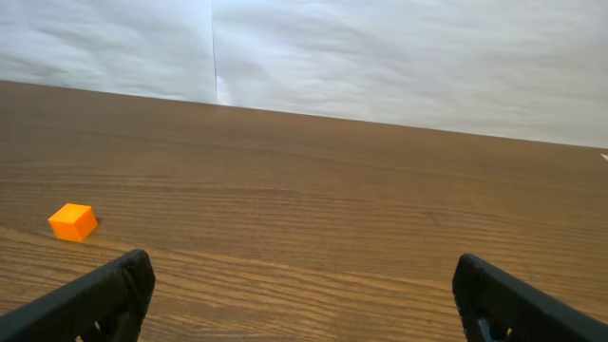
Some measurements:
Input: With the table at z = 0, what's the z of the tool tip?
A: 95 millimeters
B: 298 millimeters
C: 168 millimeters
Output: C
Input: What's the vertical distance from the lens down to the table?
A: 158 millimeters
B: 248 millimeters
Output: B
